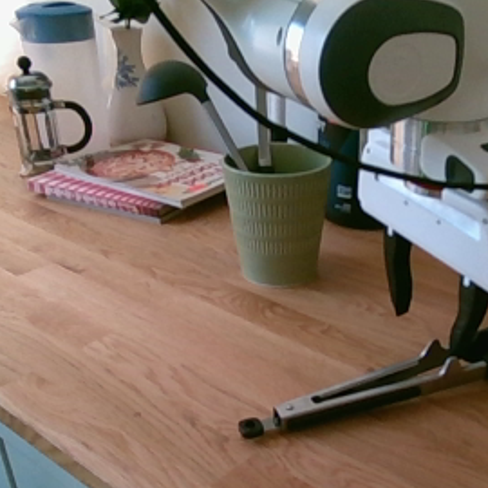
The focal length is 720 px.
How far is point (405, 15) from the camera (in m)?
0.452
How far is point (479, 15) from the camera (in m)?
0.493
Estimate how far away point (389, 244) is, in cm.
68.6
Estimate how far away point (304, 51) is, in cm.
47.2
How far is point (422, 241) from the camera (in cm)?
62.6
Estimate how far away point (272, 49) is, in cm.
50.7
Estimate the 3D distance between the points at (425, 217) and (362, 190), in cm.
9.6
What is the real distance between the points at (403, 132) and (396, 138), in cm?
1.2
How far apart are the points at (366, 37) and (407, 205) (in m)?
0.200
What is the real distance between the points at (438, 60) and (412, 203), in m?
0.160
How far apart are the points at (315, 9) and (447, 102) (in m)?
0.120
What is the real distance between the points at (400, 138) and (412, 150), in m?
0.016
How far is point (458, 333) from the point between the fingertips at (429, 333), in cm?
6.1
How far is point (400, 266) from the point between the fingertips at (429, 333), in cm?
7.1
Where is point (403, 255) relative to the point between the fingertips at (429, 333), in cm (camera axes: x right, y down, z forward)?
-2.6, -7.4, -1.1
